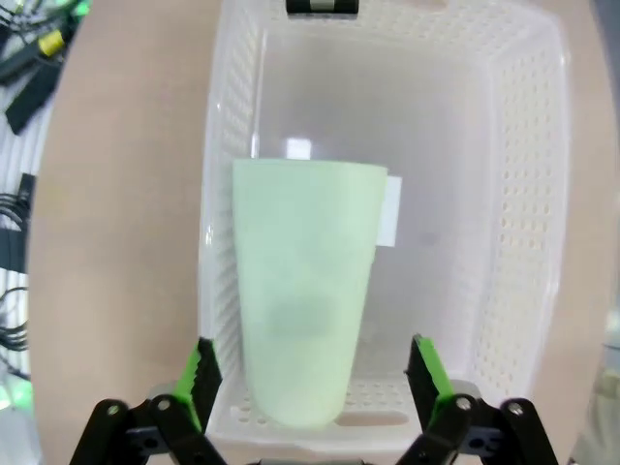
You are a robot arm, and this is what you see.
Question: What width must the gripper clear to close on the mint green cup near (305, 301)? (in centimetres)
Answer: Roughly 6.7 centimeters

